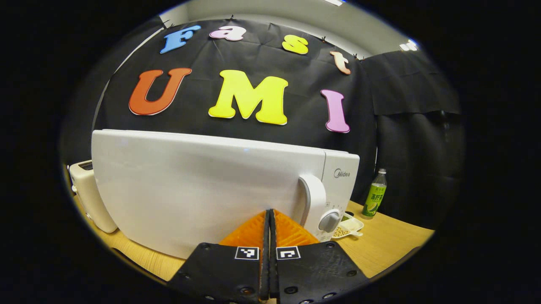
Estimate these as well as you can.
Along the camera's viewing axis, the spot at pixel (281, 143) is fifty-seven centimetres out.
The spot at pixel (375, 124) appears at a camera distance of seventy-six centimetres.
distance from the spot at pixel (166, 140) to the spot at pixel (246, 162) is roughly eight centimetres
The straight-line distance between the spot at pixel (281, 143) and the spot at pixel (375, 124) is seventy-nine centimetres.
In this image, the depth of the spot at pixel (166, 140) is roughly ten centimetres.
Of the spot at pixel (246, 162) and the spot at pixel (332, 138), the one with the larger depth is the spot at pixel (332, 138).
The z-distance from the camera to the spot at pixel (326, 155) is fifteen centimetres.
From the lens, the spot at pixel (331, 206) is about sixteen centimetres away.
